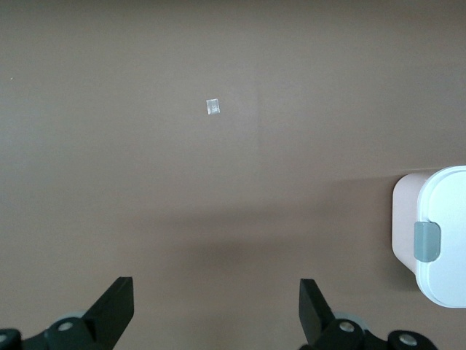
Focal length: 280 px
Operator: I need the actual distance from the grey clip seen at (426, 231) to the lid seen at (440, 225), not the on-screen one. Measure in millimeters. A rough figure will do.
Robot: Roughly 27 mm.
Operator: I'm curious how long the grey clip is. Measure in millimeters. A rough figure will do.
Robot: Roughly 65 mm.
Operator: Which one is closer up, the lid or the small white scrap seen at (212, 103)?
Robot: The lid.
